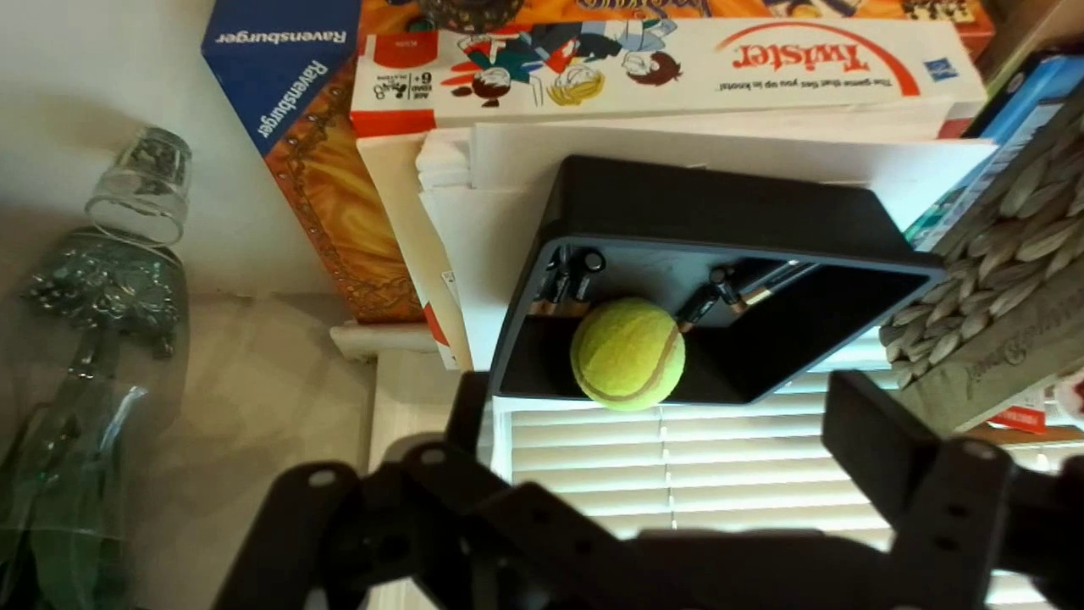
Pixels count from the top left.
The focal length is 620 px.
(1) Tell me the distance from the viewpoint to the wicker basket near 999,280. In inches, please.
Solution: Around 14.8 inches.
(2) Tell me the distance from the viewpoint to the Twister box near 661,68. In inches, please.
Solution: Around 10.4 inches.
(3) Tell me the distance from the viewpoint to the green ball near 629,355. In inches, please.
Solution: Around 12.8 inches.
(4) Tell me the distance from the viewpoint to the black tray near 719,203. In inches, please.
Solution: Around 9.8 inches.
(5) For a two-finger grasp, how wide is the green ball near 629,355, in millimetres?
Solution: 63 millimetres
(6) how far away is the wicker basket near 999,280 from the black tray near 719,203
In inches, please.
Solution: I get 9.6 inches.
